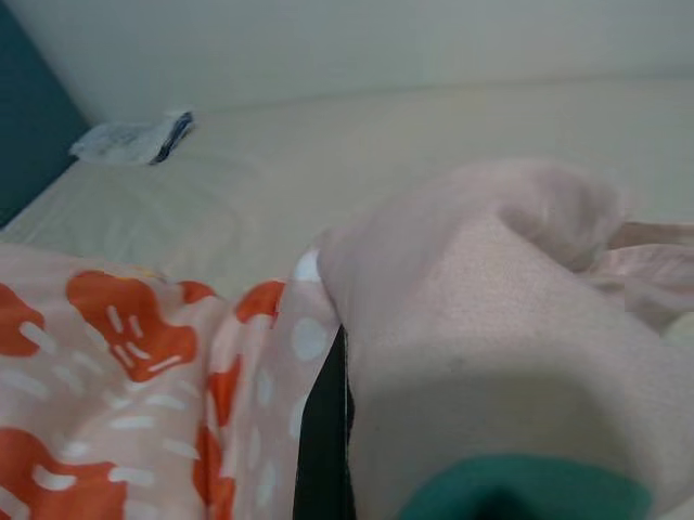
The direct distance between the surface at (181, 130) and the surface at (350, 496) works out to 1003 millimetres.
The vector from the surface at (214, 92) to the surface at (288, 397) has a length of 991 millimetres.
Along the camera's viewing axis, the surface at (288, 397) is 102 millimetres out.
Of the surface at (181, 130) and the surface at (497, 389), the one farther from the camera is the surface at (181, 130).
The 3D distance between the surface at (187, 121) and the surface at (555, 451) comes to 1025 millimetres.
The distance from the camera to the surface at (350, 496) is 65 millimetres.
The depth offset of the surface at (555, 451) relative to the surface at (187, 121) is -894 millimetres.
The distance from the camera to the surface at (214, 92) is 969 millimetres.
